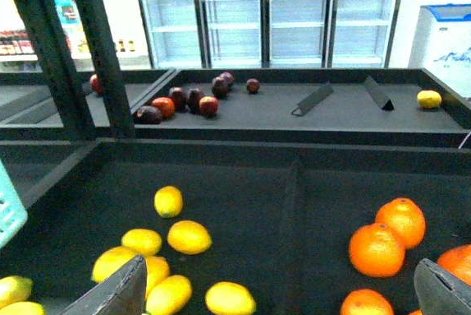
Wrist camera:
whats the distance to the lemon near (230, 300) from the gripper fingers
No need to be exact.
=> The lemon near (230, 300) is 43cm away.
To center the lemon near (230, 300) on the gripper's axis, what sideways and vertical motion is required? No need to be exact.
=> It's 5cm left and 33cm down.
